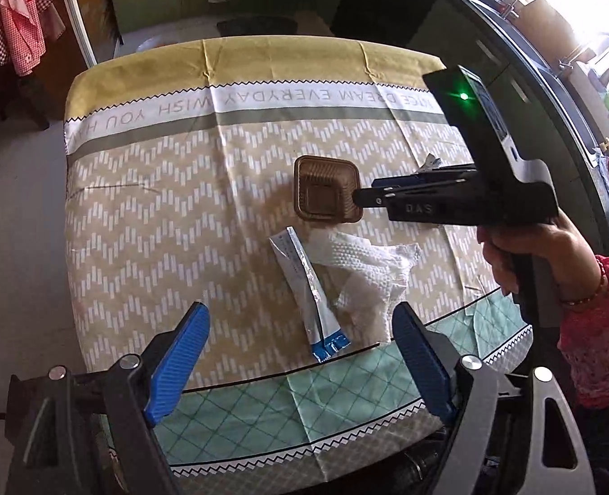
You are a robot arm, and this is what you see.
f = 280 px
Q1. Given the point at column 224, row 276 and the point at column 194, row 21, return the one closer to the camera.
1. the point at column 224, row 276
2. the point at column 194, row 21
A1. 1

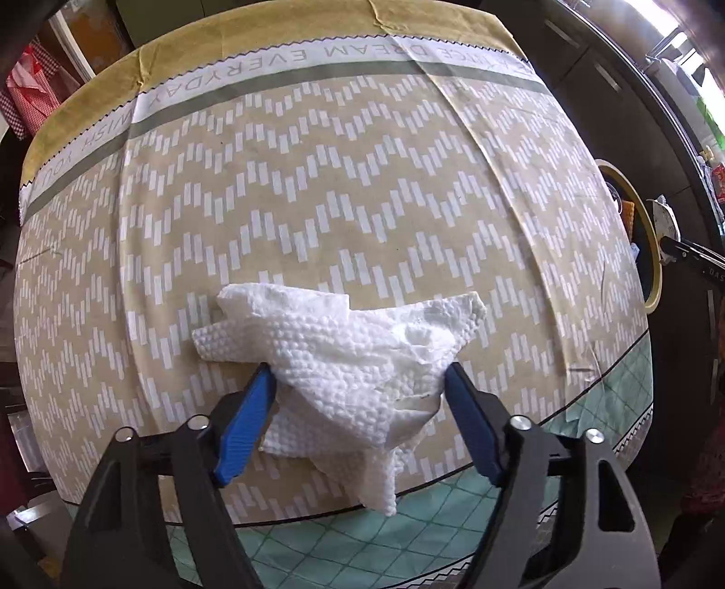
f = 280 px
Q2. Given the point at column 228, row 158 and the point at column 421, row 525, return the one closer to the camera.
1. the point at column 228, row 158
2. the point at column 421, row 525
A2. 2

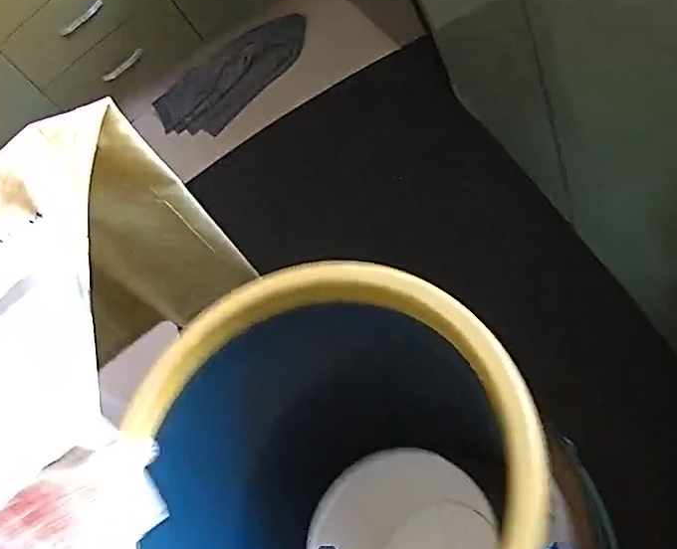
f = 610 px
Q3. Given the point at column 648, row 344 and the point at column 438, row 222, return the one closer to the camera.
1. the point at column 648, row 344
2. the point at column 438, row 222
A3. 1

